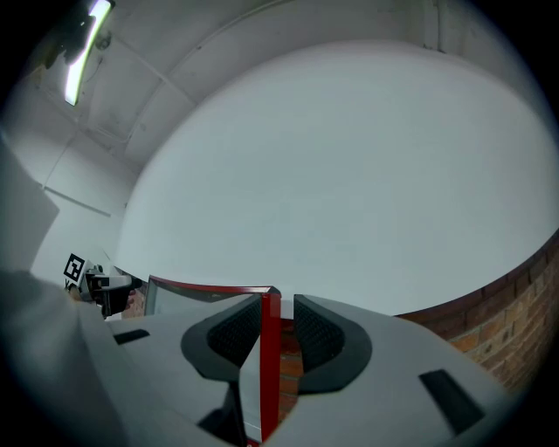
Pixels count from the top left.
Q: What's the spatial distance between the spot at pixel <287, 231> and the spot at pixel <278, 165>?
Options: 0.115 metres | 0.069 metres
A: 0.115 metres
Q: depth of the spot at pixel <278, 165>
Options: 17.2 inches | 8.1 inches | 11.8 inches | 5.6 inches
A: 8.1 inches
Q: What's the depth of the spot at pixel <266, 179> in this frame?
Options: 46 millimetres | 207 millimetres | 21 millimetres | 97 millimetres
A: 207 millimetres
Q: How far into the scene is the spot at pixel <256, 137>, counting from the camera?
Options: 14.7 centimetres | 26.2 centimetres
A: 26.2 centimetres
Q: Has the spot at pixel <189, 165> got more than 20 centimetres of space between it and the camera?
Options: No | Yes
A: Yes
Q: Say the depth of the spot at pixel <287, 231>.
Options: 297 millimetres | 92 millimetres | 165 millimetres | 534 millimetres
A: 165 millimetres
